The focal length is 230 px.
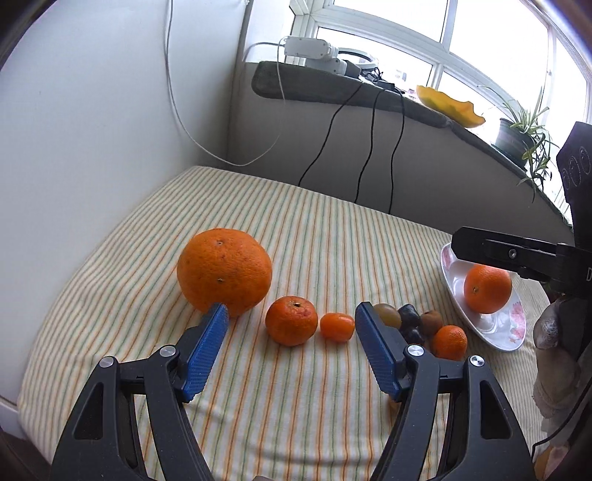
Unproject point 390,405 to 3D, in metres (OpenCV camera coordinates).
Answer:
(0.077, 0.125, 0.133)

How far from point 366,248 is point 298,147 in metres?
0.291

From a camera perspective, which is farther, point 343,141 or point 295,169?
point 295,169

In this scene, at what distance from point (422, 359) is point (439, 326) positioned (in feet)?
0.504

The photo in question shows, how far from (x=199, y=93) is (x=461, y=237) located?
1.339ft

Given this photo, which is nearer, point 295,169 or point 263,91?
point 263,91

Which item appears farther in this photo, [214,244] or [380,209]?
[380,209]

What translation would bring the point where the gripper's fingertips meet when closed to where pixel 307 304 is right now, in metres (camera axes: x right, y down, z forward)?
(0.012, 0.009, 0.035)

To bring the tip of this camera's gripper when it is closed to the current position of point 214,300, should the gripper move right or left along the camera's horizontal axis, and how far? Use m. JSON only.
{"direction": "left", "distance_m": 0.053}

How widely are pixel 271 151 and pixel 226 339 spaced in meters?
0.421

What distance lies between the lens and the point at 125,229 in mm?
218

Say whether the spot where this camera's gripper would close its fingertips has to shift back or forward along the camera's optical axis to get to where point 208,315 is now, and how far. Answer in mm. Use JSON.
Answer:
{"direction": "back", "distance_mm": 38}

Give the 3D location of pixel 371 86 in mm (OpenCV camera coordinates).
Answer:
(161, -318, 354)

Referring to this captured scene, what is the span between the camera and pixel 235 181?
1.092 ft

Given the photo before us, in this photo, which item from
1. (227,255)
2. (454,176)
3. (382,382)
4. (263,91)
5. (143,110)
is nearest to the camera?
(382,382)

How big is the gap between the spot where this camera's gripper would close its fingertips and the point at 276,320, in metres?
0.032

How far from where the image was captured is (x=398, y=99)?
357mm

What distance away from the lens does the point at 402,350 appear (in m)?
0.073

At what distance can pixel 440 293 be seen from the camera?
0.235 m

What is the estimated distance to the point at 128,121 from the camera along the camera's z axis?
0.184 meters

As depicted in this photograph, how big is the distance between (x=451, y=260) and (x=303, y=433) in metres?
0.274

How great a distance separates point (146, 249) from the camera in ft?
0.675

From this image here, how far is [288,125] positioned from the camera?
0.431 meters

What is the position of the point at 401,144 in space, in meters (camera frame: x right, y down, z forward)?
(0.234, -0.215, 0.410)

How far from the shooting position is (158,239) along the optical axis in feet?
0.721

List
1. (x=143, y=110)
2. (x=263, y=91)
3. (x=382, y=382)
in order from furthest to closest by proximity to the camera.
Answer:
1. (x=263, y=91)
2. (x=143, y=110)
3. (x=382, y=382)

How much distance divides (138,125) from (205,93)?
173 mm
